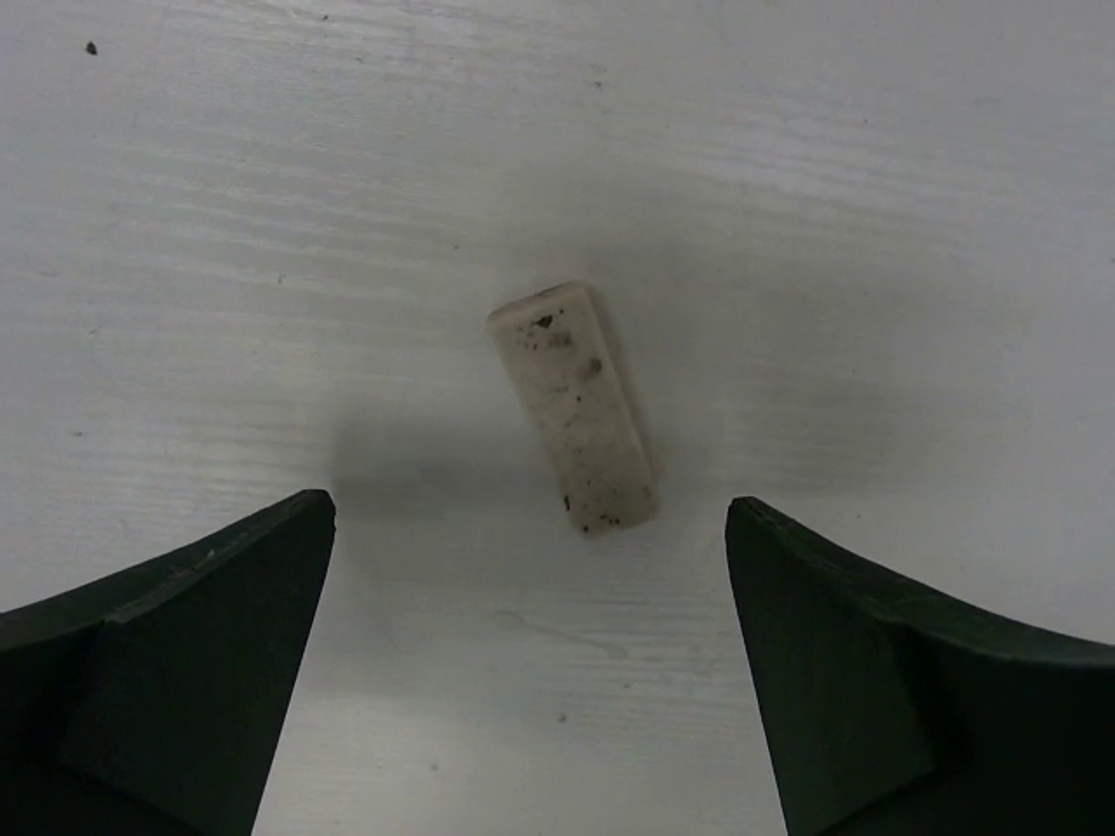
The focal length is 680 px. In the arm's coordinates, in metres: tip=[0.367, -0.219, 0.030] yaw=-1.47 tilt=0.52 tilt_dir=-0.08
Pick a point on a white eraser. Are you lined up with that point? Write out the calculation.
White eraser: at (575, 411)
Where the gripper would land: (523, 492)
Offset right in the picture ~ 0.010 m
Offset up in the picture ~ 0.023 m
Picture right, in the arm's axes = (cos(yaw), sin(yaw)) = (cos(-1.47), sin(-1.47)) = (0.101, -0.995)
Picture up, in the arm's axes = (-sin(yaw), cos(yaw)) = (0.995, 0.101)
Move = offset right * picture right + offset up * picture up = 0.010 * (0.101, -0.995) + 0.023 * (0.995, 0.101) = (0.024, -0.008) m
New position = tip + move = (0.367, -0.219) + (0.024, -0.008) = (0.391, -0.227) m
Distance to move = sqrt(0.024**2 + (-0.008)**2) = 0.025 m
Lined up (within 0.02 m)? 0.025 >= 0.02, so no
